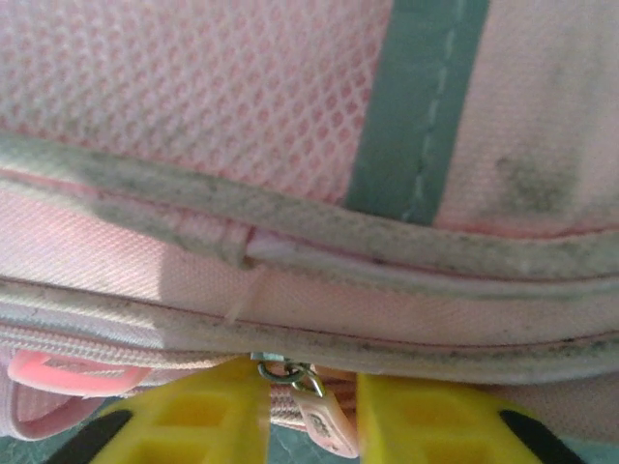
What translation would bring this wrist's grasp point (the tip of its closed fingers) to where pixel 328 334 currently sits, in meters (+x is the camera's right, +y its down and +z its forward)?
(0.002, -0.015, -0.022)

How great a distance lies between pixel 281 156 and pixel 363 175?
0.044 feet

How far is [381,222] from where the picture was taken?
0.060m

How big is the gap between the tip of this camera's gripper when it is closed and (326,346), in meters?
0.027

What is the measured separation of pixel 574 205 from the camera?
0.061 m

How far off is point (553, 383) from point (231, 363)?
0.209 feet

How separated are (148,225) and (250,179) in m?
0.019

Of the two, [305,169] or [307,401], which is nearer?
[305,169]

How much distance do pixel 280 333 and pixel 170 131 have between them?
41 millimetres

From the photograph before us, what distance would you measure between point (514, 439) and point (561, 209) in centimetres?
3.7

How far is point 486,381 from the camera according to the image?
0.219 ft

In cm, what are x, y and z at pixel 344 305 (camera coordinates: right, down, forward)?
(0.6, 1.4, 6.8)

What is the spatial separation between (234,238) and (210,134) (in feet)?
0.055

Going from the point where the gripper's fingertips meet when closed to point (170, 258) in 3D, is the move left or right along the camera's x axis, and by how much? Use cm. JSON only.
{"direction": "left", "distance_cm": 2.6}

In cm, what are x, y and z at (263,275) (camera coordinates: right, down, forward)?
(-0.9, 0.8, 6.6)

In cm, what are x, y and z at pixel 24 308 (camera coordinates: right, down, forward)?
(-5.8, 1.6, 7.5)

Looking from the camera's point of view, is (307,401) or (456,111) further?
(307,401)

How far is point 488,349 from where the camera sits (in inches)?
2.67

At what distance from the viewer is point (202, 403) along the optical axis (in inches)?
2.76

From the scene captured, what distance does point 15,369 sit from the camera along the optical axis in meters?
0.092

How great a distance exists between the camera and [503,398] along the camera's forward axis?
0.224 feet

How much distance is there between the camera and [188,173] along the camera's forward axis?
0.060m

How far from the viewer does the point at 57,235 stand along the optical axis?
6.6cm
